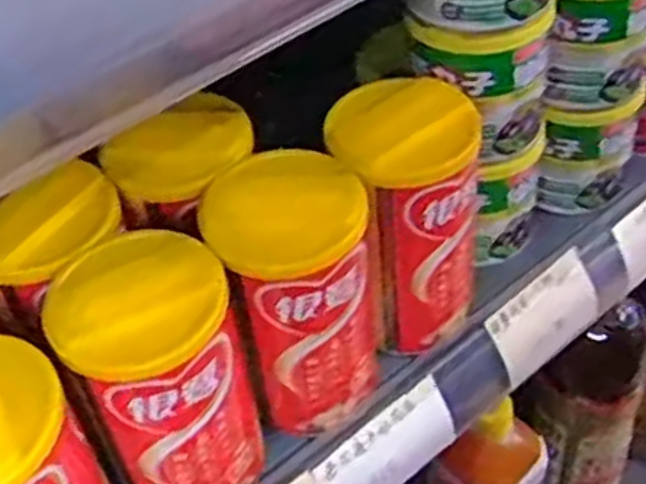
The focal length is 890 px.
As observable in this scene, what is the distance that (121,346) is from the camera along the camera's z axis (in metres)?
0.303

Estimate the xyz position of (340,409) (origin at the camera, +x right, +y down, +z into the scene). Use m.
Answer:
(0.008, 0.075, 0.402)

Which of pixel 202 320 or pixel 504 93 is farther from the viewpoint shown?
pixel 504 93

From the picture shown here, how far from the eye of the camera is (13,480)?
27.6 cm

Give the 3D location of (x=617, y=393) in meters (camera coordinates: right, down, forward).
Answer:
(0.232, 0.119, 0.703)

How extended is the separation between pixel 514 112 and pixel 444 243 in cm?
7.2

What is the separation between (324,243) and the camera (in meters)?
0.332

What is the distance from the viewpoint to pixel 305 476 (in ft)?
1.336

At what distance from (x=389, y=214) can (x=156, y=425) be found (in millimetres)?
128

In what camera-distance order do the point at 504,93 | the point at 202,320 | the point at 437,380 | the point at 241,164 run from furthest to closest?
the point at 437,380 → the point at 504,93 → the point at 241,164 → the point at 202,320

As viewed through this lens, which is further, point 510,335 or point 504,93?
point 510,335

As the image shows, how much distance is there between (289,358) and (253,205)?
0.229 ft

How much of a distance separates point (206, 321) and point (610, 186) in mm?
282

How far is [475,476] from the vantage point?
63.4 cm

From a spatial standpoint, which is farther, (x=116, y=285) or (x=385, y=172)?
(x=385, y=172)

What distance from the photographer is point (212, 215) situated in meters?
0.340

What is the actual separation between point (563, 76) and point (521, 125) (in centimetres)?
4.3

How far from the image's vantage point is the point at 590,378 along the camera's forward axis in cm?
69.9

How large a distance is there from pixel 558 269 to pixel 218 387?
0.227 m

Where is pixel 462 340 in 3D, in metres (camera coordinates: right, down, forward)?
(0.071, 0.050, 0.455)

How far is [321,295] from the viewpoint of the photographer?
1.137ft

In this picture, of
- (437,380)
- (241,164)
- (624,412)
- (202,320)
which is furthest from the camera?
(624,412)

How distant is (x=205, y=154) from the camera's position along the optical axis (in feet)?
1.205
